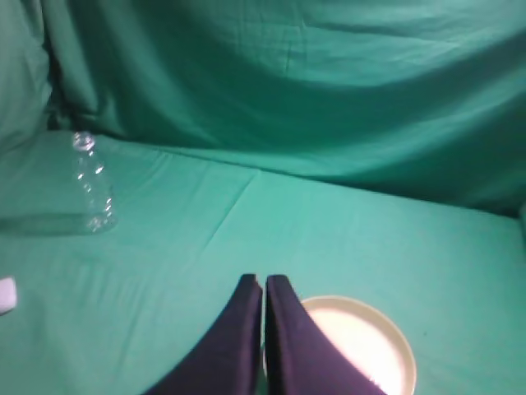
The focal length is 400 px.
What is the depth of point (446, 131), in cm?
69.9
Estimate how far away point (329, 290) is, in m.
0.61
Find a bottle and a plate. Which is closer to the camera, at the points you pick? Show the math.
Bottle: at (92, 177), depth ≈ 85.9 cm
Plate: at (362, 333), depth ≈ 54.8 cm
Compare the depths: 54.8 < 85.9
Closer: plate
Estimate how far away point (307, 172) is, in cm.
84.6
